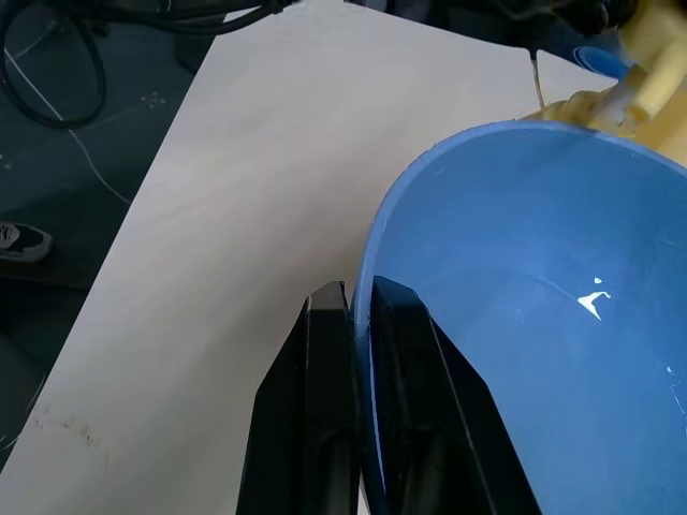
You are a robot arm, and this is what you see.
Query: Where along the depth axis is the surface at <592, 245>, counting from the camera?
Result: 146 mm
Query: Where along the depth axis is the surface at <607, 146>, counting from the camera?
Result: 124 mm
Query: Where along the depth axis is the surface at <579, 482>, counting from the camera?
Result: 131 mm
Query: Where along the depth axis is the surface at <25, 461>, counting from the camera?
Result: 211 mm
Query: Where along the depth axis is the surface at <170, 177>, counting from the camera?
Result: 326 mm
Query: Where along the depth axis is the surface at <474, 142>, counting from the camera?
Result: 108 mm
